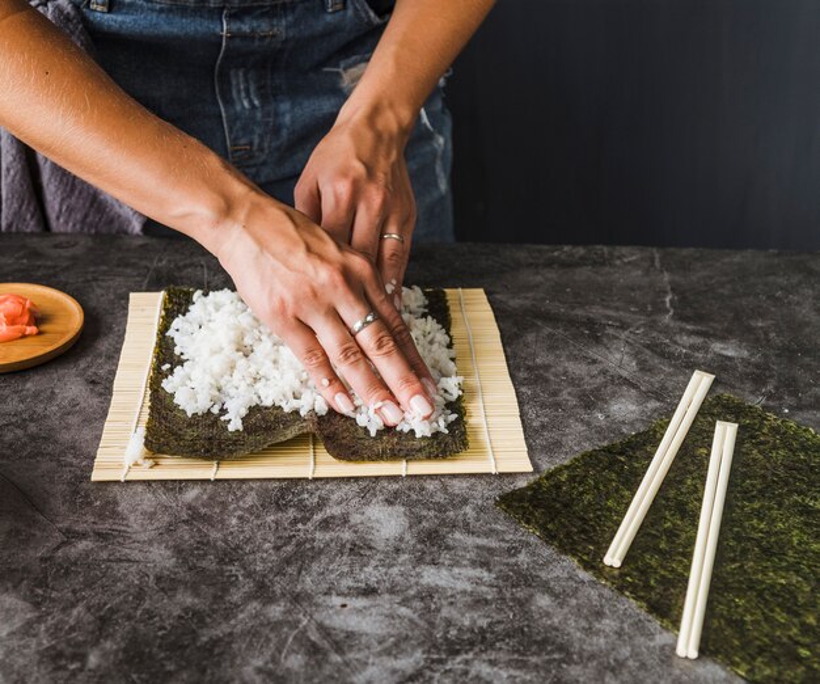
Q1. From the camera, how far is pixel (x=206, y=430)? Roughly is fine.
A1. Approximately 84 centimetres.

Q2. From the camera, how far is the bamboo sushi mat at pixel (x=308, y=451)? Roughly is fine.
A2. Approximately 84 centimetres.

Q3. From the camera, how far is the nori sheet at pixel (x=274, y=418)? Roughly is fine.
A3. Approximately 85 centimetres.

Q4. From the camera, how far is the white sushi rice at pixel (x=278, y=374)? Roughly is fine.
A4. Approximately 87 centimetres.

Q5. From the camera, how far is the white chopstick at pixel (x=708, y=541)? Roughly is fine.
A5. Approximately 76 centimetres.

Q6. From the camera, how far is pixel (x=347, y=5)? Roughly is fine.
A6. Approximately 108 centimetres.

